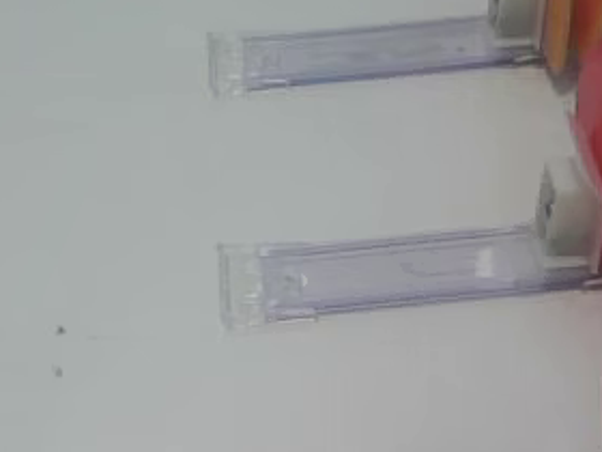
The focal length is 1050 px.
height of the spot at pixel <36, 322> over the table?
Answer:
0 inches
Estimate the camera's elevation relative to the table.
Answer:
13 inches
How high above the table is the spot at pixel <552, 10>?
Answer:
1 inch
